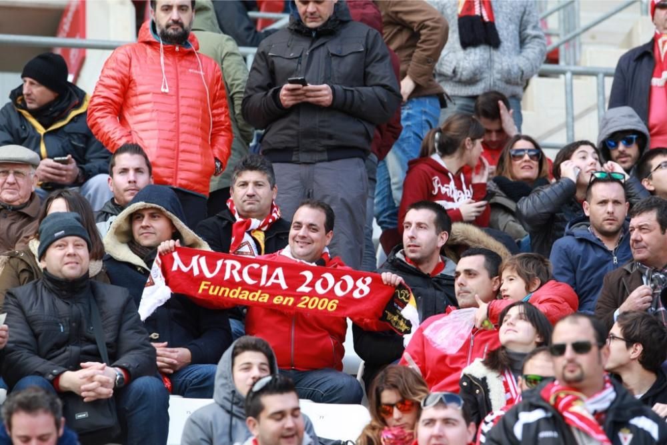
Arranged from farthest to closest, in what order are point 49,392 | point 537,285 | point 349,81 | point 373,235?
point 373,235 > point 349,81 > point 537,285 > point 49,392

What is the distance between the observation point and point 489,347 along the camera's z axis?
664 inches

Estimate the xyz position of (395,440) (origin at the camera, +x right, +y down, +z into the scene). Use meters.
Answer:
(0.32, 1.12, 15.55)

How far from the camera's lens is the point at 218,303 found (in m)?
18.3

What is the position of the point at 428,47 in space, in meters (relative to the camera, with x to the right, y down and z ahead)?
(0.75, -1.38, 23.92)

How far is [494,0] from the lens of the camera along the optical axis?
25.8m

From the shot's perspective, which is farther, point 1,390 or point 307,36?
point 307,36

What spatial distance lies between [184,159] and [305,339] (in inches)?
124

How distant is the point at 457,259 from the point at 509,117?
408 cm

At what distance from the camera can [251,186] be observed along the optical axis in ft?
63.8

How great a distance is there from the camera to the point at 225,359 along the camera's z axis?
607 inches

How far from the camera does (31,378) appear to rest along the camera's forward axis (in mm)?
15414

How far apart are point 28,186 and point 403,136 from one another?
17.7 ft

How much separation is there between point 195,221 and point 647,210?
11.1 feet

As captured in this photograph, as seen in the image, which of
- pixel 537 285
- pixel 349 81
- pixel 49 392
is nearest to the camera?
pixel 49 392

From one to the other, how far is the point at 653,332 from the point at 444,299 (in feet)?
8.73

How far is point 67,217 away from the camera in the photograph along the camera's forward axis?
54.6 feet

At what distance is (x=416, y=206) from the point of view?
20.1m

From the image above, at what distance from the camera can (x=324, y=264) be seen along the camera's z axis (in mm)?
18891

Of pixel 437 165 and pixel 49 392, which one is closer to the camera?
pixel 49 392

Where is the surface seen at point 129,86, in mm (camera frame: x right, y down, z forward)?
(-1433, -957, 21359)

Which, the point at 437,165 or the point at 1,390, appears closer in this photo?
the point at 1,390

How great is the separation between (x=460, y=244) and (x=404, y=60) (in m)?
4.18
